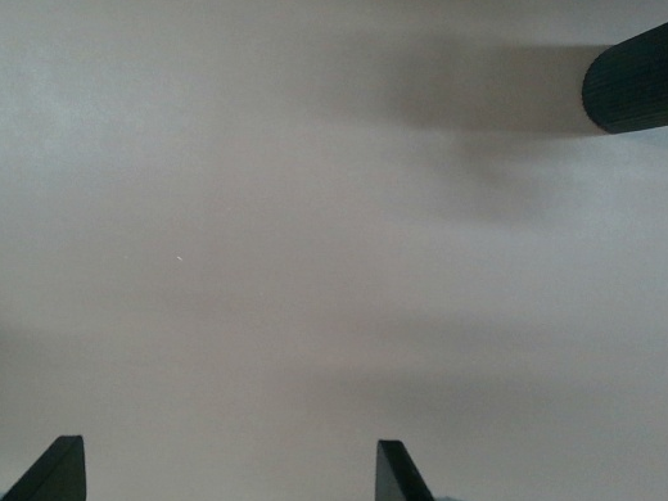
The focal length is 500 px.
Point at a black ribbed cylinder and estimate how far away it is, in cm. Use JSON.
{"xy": [628, 90], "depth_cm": 45.7}
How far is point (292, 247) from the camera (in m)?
0.56
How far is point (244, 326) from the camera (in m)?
0.58
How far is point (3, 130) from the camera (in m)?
0.54
